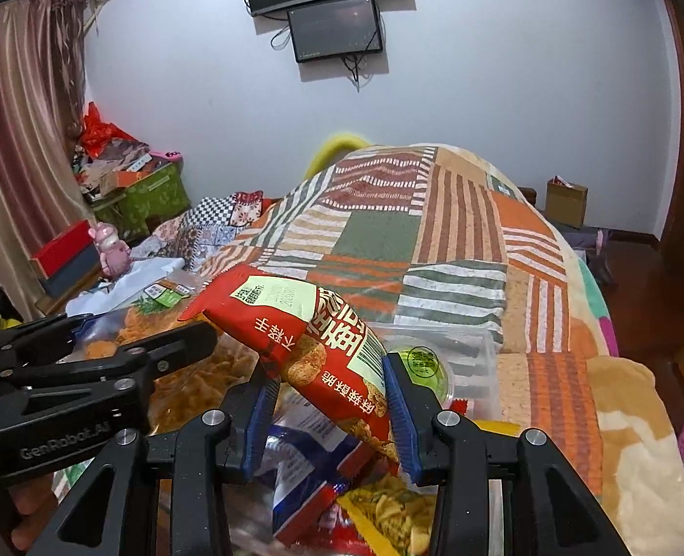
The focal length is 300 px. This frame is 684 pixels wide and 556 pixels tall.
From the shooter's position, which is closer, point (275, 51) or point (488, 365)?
point (488, 365)

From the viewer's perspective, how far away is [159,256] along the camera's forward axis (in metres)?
0.899

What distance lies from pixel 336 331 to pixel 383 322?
8.21 inches

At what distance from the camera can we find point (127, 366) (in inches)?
3.39

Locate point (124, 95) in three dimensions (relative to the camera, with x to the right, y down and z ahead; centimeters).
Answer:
(-136.0, -118.8, 127.6)

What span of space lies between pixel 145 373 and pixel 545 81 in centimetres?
170.5

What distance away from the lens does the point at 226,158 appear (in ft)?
4.983

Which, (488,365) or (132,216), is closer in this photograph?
(488,365)

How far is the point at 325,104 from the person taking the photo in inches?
50.50

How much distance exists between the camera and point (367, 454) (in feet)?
0.489

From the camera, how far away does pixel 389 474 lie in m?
0.137

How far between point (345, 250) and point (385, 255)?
57 millimetres

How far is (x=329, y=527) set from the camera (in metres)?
0.123

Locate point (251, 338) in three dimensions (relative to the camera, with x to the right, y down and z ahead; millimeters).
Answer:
(-29, 20, 93)

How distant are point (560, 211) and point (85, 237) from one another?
77.52 inches

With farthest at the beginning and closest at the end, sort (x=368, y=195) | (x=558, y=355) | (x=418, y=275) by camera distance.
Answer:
(x=368, y=195) → (x=418, y=275) → (x=558, y=355)

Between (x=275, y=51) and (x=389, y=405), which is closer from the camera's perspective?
(x=389, y=405)

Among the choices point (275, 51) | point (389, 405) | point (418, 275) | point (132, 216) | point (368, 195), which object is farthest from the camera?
point (132, 216)

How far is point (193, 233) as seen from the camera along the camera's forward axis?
36.76 inches

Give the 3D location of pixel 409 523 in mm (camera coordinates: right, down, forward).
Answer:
(31, 105, 95)

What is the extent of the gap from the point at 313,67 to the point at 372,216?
1.167 meters

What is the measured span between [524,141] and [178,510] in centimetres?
166.6

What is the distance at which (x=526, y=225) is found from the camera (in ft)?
1.324
